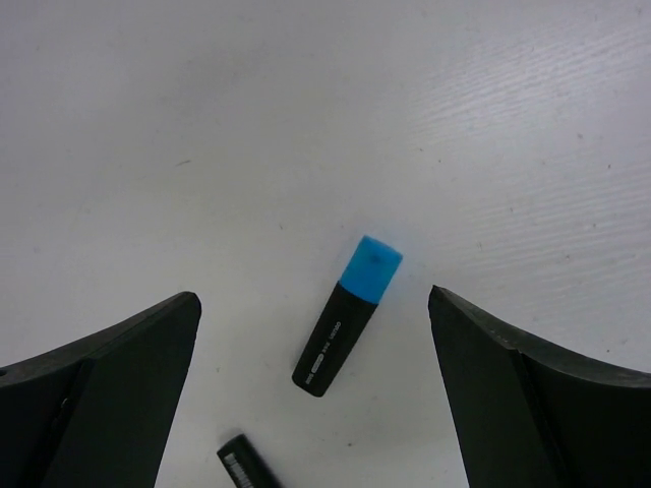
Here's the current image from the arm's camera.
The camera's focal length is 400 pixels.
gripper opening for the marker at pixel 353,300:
2.6 centimetres
